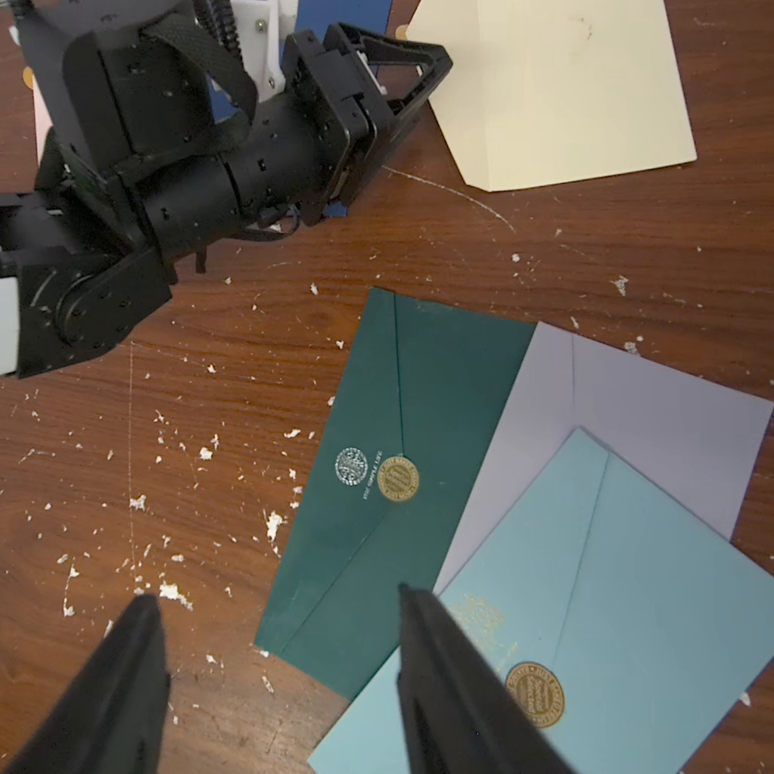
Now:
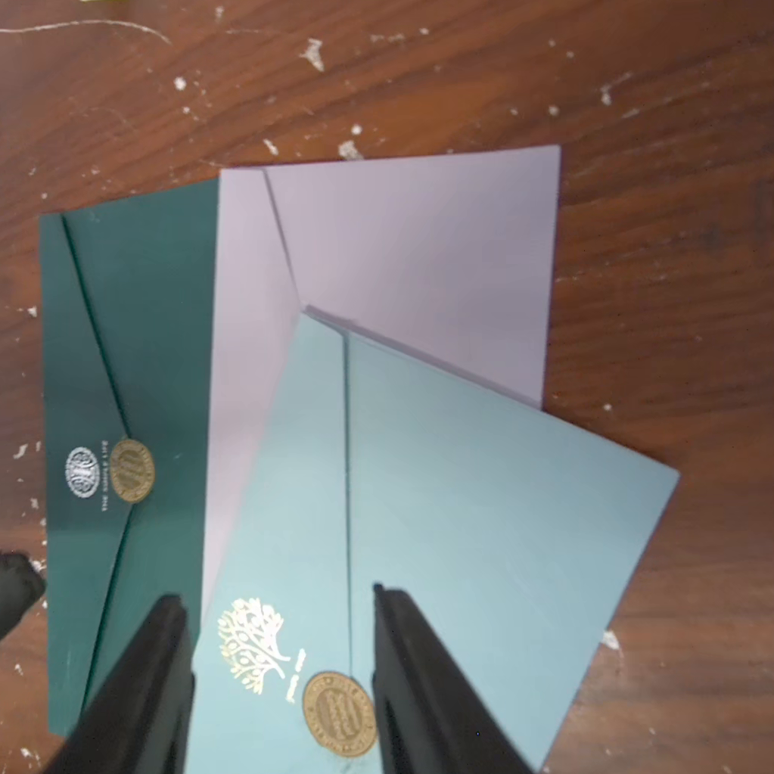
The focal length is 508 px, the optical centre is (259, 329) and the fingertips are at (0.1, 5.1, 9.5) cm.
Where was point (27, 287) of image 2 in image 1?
[341, 327]
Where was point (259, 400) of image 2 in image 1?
[526, 471]
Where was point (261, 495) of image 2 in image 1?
[511, 533]
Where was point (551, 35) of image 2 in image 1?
out of view
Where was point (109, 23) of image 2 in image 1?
[470, 200]
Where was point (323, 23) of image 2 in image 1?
[632, 271]
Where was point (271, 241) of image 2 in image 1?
[565, 378]
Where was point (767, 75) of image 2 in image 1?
out of view
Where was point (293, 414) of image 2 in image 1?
[555, 489]
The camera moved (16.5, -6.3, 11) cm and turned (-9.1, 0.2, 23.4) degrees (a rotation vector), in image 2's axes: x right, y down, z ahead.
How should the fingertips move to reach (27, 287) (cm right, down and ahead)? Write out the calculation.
In image 1: (341, 327)
Lens distortion: small
Corrected for the turn = (341, 327) rotated by (9.1, -0.2, -23.4) degrees = (317, 215)
Parallax in x = 317 − 27 = 290 px
Pixels from centre = 317 − 259 = 58 px
Depth = (focal length × move right − pixels from centre × move ahead) ÷ parallax = (508 × 16.5 − 58 × 11) ÷ 290 = (8382 − 638) ÷ 290 = 7744 ÷ 290 = 26.7 cm
Right of the camera = (x − centre x) × depth ÷ focal length = (27 − 259) × 26.7 ÷ 508 = -12.2 cm
Down from the camera = (y − centre y) × depth ÷ focal length = (287 − 329) × 26.7 ÷ 508 = -2.2 cm
Offset = (right, down, depth) − fingertips = (-12.2, -2.2, 26.7) − (0.1, 5.1, 9.5) = (-12.3, -7.3, 17.2) cm
Between the fingers? no
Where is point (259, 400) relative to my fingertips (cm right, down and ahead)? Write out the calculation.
In image 1: (526, 471)
Lens distortion: small
Corrected for the turn = (526, 471) rotated by (9.1, -0.2, -23.4) degrees = (538, 275)
Parallax in x = 538 − 259 = 279 px
Pixels from centre = 538 − 259 = 279 px
Depth = (focal length × move right − pixels from centre × move ahead) ÷ parallax = (508 × 16.5 − 279 × 11) ÷ 279 = (8382 − 3069) ÷ 279 = 5313 ÷ 279 = 19.0 cm
Right of the camera ≈ 0.0 cm
Down from the camera ≈ 2.5 cm
Offset = (right, down, depth) − fingertips = (0.0, 2.5, 19.0) − (0.1, 5.1, 9.5) = (-0.1, -2.6, 9.5) cm
Between the fingers? no
